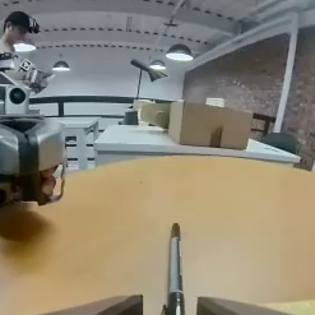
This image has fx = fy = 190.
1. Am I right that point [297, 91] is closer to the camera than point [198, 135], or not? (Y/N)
N
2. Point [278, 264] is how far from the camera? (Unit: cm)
14.4
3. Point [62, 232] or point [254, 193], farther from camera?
point [254, 193]
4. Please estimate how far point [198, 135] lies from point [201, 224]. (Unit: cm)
42.7
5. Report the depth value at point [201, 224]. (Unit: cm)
20.7
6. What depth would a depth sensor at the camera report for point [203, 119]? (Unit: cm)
58.6
